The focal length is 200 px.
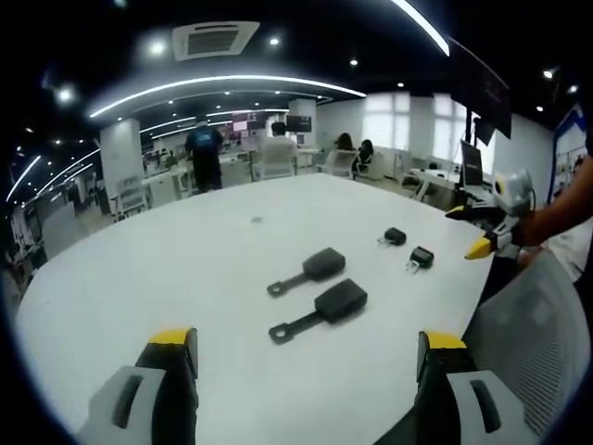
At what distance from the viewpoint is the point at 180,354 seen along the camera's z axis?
2.60 inches

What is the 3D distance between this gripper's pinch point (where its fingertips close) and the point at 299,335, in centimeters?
16.3

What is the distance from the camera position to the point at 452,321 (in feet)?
0.809

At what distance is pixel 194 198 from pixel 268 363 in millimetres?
973

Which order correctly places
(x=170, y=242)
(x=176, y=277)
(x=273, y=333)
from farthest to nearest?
1. (x=170, y=242)
2. (x=176, y=277)
3. (x=273, y=333)

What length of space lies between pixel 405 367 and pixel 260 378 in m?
0.187

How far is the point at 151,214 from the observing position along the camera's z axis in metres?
0.749

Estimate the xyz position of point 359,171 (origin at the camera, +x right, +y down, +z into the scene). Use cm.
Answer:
(128.1, -160.3, 428.3)

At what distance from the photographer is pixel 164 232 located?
1.863 feet

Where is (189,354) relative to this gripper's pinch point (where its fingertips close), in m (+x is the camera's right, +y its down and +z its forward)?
(-0.061, -0.001, -0.042)

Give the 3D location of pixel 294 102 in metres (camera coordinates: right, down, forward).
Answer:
(-0.373, -4.682, 5.536)

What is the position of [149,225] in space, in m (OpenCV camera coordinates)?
(-0.639, -0.058, 0.624)

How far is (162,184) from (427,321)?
3.150m

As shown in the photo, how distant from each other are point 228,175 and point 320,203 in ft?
9.497

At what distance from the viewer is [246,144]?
3.354 m

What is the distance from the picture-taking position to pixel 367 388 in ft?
0.586

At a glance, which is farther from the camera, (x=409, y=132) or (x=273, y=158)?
(x=409, y=132)

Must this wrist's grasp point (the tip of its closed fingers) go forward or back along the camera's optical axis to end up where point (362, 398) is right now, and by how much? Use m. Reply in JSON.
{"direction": "forward", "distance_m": 0.052}

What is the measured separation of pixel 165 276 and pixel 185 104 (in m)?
6.230

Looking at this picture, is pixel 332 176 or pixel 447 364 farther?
pixel 332 176

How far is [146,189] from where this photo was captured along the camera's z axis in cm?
208.8

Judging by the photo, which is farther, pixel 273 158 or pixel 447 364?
pixel 273 158

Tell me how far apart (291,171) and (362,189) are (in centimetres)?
219.2

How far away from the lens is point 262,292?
33.8 cm

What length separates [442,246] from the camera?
0.467 meters

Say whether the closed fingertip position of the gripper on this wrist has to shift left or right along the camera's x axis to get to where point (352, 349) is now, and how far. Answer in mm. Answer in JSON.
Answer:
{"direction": "right", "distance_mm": 61}

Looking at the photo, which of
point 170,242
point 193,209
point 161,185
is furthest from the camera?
point 161,185
